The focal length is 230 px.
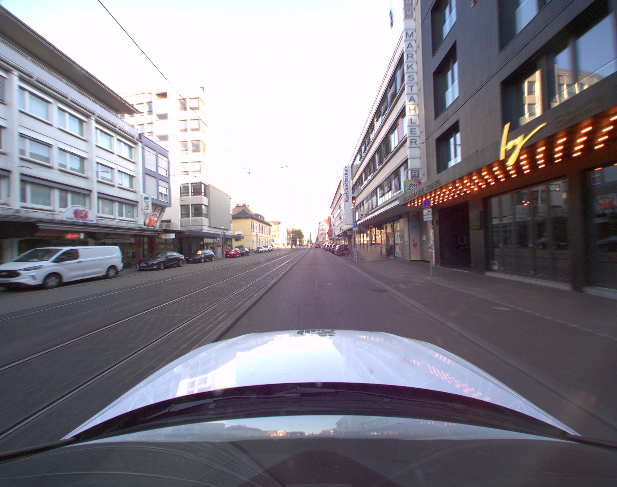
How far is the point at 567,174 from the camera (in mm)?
5914

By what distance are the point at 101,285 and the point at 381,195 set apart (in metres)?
20.9

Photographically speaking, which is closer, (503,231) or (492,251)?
(503,231)

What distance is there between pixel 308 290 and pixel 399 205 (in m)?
8.54

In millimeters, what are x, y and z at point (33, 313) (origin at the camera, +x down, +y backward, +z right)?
(1721, -5649, -6843)

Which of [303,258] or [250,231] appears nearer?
[303,258]

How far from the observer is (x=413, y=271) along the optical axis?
1146 cm

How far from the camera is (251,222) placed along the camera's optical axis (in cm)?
5953

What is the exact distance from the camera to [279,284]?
8.94 m

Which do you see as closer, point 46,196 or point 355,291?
point 355,291

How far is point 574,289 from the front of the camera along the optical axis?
19.3ft

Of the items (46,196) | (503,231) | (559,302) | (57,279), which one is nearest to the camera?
(559,302)

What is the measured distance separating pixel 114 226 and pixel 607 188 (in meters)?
27.4

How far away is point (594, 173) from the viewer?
5.69 meters

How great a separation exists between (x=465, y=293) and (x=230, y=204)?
145 ft

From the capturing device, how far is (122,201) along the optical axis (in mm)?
20076

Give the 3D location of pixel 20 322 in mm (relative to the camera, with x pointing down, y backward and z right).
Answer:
(1705, -4966, -6285)

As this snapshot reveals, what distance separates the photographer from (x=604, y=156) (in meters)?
5.18

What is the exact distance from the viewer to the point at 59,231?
14.8 meters

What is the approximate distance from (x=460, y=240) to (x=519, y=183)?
514cm

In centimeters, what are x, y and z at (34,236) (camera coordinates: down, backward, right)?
(-30, -1366, -1647)

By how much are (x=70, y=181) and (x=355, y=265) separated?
20695 millimetres

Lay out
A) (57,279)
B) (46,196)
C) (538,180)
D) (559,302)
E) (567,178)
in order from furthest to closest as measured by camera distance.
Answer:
(46,196), (57,279), (538,180), (567,178), (559,302)
